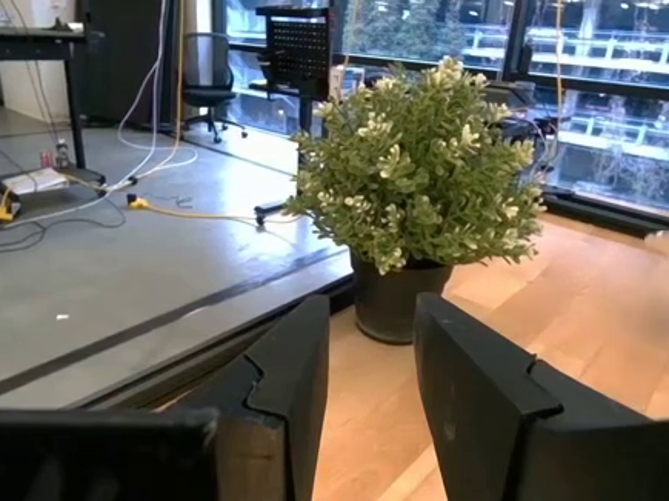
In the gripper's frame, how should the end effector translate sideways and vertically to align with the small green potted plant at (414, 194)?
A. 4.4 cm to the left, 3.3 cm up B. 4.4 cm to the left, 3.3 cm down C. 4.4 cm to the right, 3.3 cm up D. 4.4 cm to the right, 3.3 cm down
D
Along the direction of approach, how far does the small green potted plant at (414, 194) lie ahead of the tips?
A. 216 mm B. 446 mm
A
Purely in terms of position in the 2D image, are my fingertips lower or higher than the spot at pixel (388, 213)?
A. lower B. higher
A
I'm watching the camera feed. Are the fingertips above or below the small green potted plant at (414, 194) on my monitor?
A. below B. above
A
